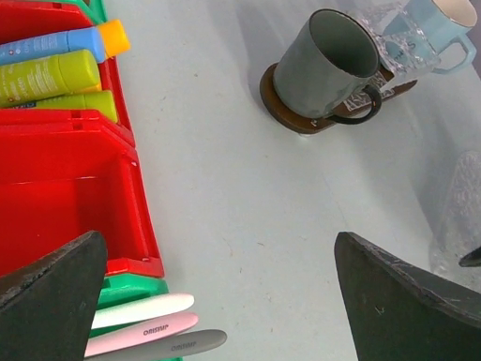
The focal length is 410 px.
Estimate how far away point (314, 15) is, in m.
0.42
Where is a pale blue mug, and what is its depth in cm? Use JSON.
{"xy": [440, 7], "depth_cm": 48.7}
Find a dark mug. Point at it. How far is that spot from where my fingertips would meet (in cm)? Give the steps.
Where the fingertips would meet: at (218, 243), depth ~ 14.9 cm
Dark mug: at (329, 64), depth ~ 39.7 cm
Ahead = object depth - fingertip depth = 39.7 - 14.9 = 24.8 cm
Right of the fingertips ~ 10.7 cm
Down from the fingertips ~ -14.5 cm
Straight-line distance = sqrt(ahead**2 + right**2 + down**2) = sqrt(24.8**2 + 10.7**2 + (-14.5)**2) = 30.7 cm
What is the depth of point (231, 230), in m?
0.41
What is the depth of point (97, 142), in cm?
32.0
